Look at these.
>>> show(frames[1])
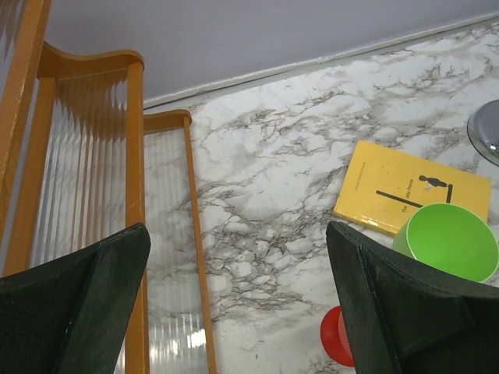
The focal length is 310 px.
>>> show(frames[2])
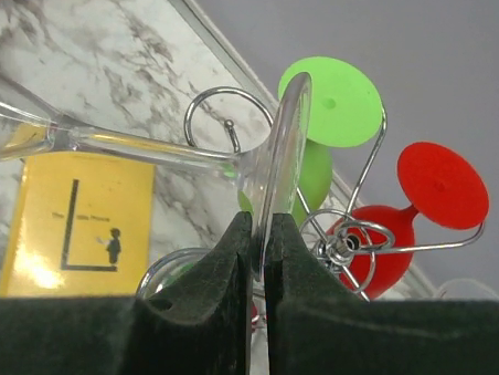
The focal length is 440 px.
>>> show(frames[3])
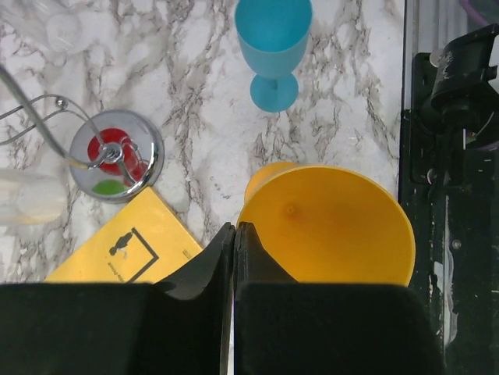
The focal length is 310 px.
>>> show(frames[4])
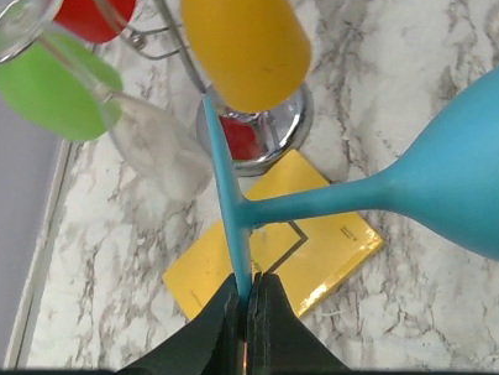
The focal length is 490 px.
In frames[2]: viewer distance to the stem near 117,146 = 15.4cm
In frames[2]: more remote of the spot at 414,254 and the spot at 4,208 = the spot at 414,254
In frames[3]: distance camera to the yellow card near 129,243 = 44.4cm
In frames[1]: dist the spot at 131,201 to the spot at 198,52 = 35.6cm
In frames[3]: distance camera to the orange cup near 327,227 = 19.0cm
